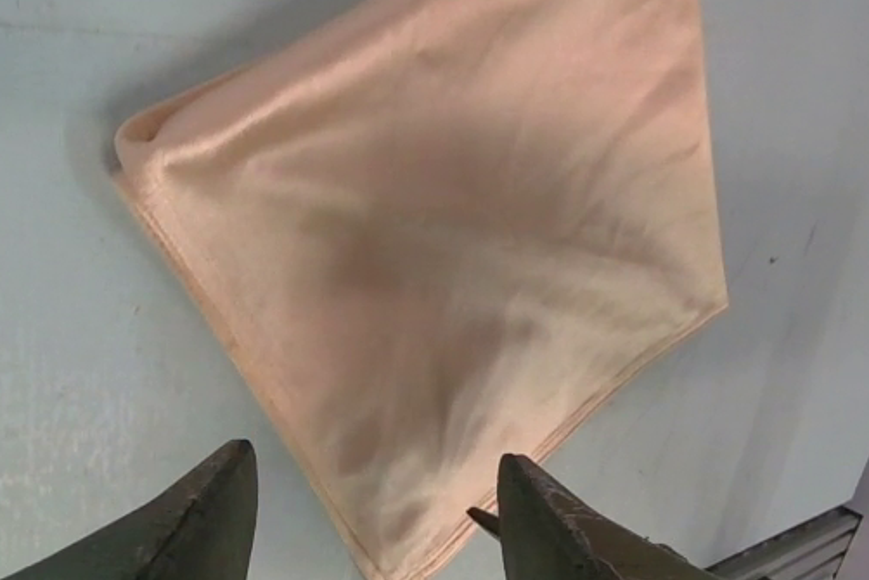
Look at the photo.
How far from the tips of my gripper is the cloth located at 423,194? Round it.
0.16 m
